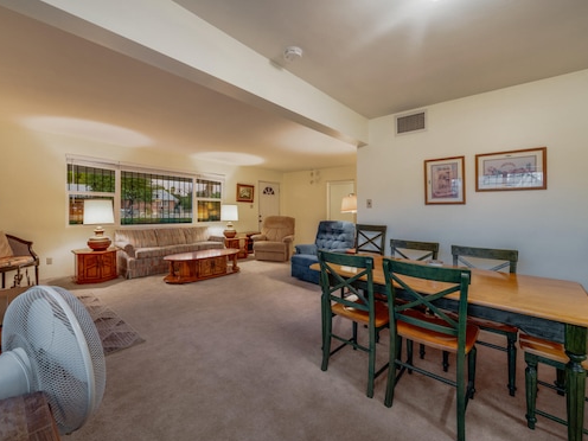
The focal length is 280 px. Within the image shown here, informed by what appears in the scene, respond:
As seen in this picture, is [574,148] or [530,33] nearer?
[530,33]

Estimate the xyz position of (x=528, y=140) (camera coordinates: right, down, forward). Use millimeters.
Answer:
(2191, -760, 2786)

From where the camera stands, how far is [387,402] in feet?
5.61

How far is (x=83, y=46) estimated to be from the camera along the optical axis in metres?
1.91

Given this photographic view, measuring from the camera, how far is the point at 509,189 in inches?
113

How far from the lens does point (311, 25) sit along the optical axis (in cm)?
183

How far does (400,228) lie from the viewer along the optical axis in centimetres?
350

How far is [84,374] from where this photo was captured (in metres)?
0.63

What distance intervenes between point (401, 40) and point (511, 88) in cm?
155

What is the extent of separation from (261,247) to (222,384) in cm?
439

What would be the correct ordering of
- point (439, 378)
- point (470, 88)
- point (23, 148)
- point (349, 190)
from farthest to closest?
point (349, 190) > point (23, 148) > point (470, 88) > point (439, 378)

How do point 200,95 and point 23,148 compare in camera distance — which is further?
point 23,148

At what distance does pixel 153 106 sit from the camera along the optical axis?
3043 millimetres

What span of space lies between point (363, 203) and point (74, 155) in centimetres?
466

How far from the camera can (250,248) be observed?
6.94 meters

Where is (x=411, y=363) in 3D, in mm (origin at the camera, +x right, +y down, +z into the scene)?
(855, 1053, 2142)

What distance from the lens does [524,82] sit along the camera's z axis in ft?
9.04

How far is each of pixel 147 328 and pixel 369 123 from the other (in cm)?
351

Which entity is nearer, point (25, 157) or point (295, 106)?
point (295, 106)

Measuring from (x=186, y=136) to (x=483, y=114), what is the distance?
3904 millimetres

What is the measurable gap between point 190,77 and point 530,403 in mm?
2791

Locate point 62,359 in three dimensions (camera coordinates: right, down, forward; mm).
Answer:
(-583, 349, 656)

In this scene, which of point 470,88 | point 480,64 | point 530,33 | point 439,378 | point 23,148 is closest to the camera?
point 439,378
